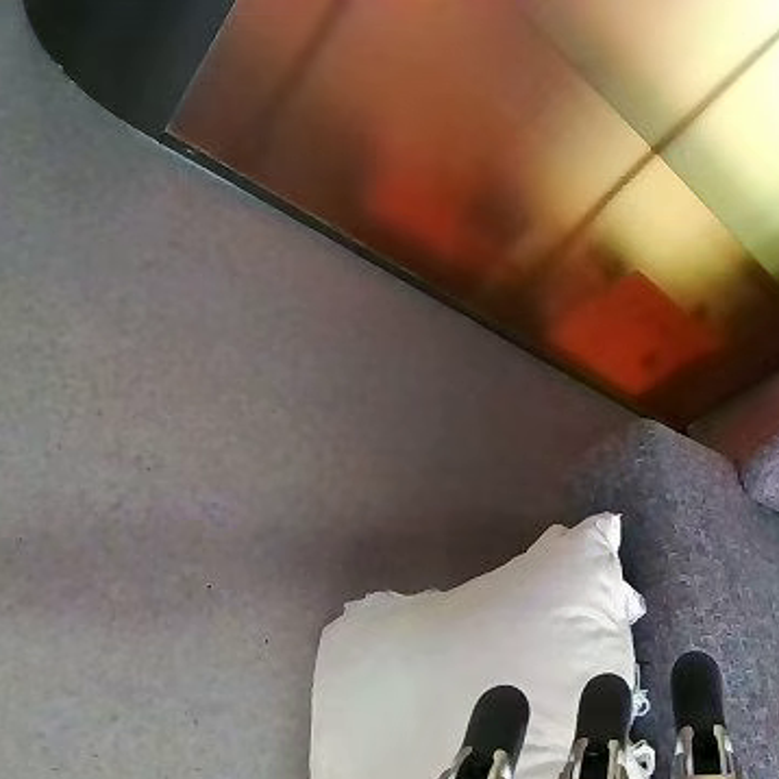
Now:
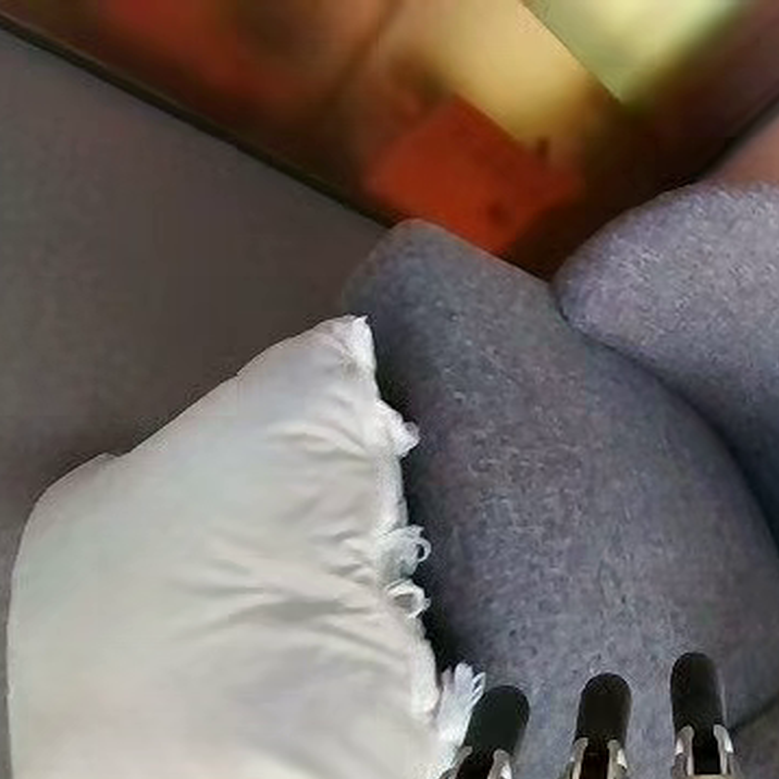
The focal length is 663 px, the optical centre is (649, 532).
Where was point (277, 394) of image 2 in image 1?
[557, 580]
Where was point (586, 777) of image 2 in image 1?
on the gripper
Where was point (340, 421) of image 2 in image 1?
[603, 603]
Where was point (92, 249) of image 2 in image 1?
[358, 407]
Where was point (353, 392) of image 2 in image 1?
[610, 578]
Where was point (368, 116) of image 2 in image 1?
[564, 288]
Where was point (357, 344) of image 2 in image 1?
[612, 536]
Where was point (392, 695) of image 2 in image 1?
out of view
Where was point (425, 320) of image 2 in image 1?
[655, 510]
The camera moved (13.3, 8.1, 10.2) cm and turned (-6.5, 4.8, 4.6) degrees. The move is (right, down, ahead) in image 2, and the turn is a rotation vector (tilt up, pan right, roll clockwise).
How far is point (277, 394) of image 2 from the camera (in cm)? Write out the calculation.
In image 1: (557, 580)
Lens distortion: small
Without the rotation = (557, 580) rotated by (6.5, -4.8, -4.6) degrees = (501, 514)
Shift in x = 501 − 277 = 224 px
Pixels from centre = 501 − 649 = -148 px
Depth = (focal length × move right − pixels from centre × move ahead) / shift = (663 × 13.3 − (-148) × 10.2) / 224 = (8817.9 − (-1509.6)) / 224 = 10327.5 / 224 = 46.1 cm
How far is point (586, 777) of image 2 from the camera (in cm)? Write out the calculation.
In image 1: it moves with the camera, so can't triangulate
Depth ≈ 11.8 cm
